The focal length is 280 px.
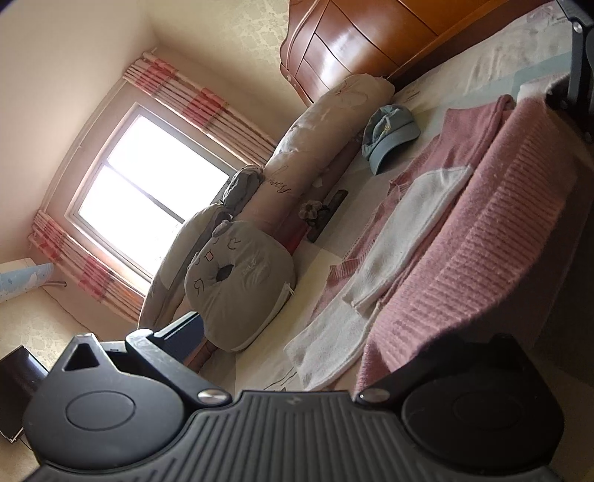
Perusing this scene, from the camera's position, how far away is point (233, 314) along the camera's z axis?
628 millimetres

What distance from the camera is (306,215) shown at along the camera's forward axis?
0.714m

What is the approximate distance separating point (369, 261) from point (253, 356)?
34.5 cm

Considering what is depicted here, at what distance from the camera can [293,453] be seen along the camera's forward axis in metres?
0.043

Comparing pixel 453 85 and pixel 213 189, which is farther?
pixel 213 189

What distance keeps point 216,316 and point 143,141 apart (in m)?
2.467

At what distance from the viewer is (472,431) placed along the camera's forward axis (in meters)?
0.041

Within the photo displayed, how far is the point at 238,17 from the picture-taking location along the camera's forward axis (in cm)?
125.2

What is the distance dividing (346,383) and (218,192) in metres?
2.497

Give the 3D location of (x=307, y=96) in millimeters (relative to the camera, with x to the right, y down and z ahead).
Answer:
(78, -963, 1542)

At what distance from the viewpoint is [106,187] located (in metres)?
2.295

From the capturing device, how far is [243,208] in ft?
2.797

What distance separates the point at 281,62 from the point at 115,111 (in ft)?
6.077

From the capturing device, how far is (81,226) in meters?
2.254

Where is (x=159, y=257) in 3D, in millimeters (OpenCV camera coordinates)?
(-1329, 59, 2510)

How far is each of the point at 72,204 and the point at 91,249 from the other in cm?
55.6

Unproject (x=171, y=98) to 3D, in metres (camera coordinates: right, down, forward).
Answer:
(-1.144, -1.418, 2.115)

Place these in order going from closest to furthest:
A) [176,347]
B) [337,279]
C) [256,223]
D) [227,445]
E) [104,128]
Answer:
[227,445] < [176,347] < [337,279] < [256,223] < [104,128]

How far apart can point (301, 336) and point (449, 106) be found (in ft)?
1.729

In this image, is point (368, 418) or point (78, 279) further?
point (78, 279)

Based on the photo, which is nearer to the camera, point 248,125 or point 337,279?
point 337,279

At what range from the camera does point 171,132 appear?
2347 millimetres

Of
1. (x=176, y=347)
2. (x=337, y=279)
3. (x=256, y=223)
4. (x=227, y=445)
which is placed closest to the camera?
(x=227, y=445)
